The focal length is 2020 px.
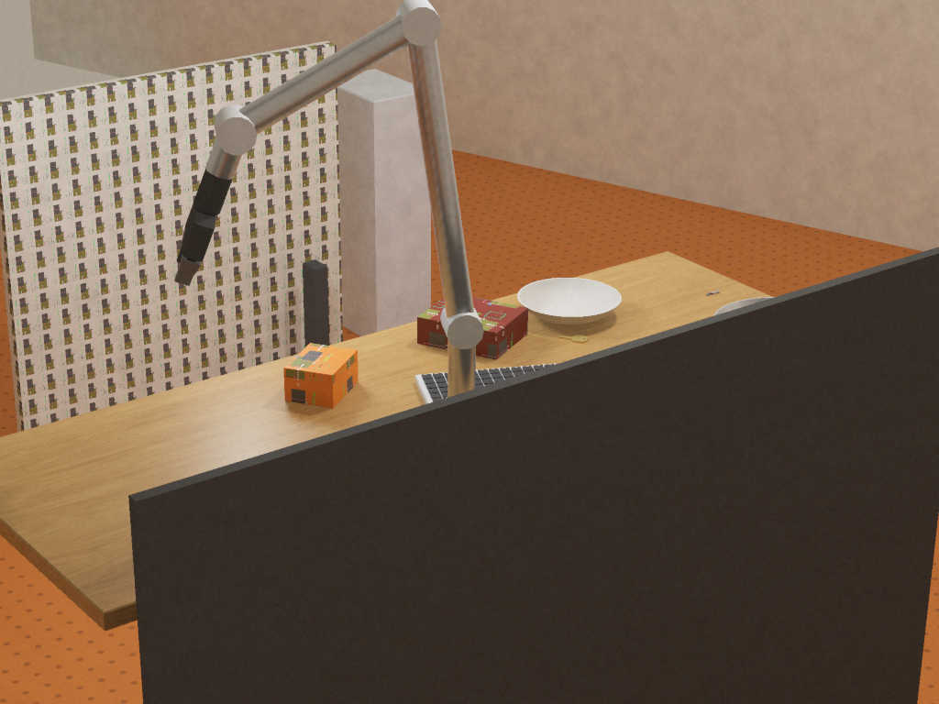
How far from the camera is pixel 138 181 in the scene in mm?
4691

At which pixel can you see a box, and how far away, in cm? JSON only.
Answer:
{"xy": [321, 375], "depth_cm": 323.9}

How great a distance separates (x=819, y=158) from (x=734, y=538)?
11.852 feet

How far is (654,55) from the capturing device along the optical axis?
22.413ft

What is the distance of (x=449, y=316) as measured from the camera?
10.219 ft

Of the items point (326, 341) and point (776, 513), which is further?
point (326, 341)

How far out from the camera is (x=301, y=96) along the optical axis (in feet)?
9.534

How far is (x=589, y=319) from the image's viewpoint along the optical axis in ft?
11.602

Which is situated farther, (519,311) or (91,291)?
(91,291)

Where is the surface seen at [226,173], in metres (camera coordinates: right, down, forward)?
(-0.354, -0.259, 2.930)

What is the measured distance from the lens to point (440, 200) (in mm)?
3027

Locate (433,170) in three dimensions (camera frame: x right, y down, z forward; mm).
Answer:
(-54, -271, 3007)

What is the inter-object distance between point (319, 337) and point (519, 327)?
1.580m

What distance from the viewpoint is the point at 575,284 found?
3.683 meters

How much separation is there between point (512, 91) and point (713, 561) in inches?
166.52

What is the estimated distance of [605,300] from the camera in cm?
364.0

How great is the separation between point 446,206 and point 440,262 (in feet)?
0.315
